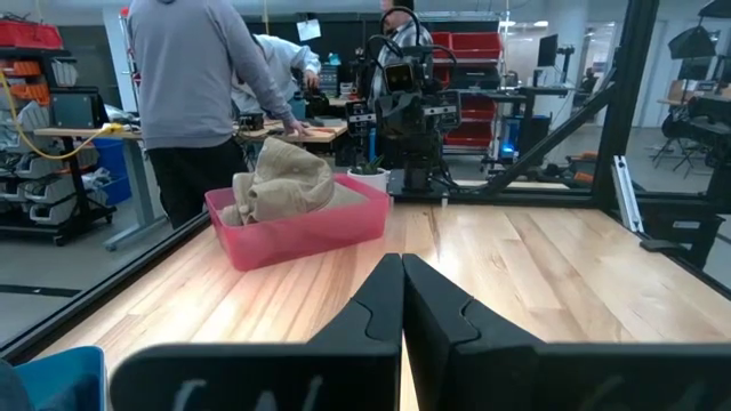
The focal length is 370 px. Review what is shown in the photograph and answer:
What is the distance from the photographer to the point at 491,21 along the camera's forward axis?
404.5 cm

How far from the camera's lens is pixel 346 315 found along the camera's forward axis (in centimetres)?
6.9

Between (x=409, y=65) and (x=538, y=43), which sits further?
(x=538, y=43)

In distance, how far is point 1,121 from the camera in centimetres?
227.9

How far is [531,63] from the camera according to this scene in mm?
4005

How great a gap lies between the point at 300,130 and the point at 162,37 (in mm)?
796

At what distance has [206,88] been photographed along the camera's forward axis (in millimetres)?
1468

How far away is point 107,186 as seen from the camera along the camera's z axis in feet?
10.097

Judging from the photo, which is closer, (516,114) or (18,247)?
(18,247)

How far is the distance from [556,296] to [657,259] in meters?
0.214

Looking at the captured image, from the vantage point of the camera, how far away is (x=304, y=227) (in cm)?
51.5

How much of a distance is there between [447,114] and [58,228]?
307.0 cm

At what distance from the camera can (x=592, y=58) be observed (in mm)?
3956

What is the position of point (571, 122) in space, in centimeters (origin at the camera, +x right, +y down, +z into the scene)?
(38.0, -16.2, 68.7)

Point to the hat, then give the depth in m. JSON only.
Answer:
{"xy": [286, 180], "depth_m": 0.521}

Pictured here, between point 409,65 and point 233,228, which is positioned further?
point 409,65

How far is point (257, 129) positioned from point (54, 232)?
171.5cm

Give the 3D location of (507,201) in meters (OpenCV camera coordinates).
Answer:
(0.281, -0.016, 0.747)
